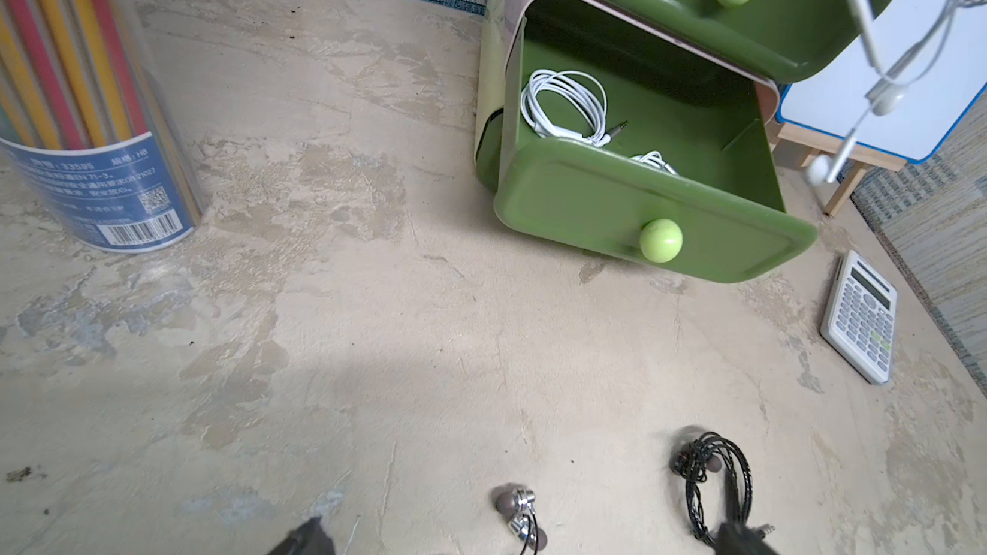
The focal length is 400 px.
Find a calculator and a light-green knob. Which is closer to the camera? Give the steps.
Calculator: pixel (863, 299), depth ≈ 46.3 cm
Light-green knob: pixel (660, 234), depth ≈ 22.5 cm
Depths: 22.5 < 46.3
Closer to the camera: light-green knob
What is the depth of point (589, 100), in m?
0.29
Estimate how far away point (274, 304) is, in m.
0.24
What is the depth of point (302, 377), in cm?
22.6
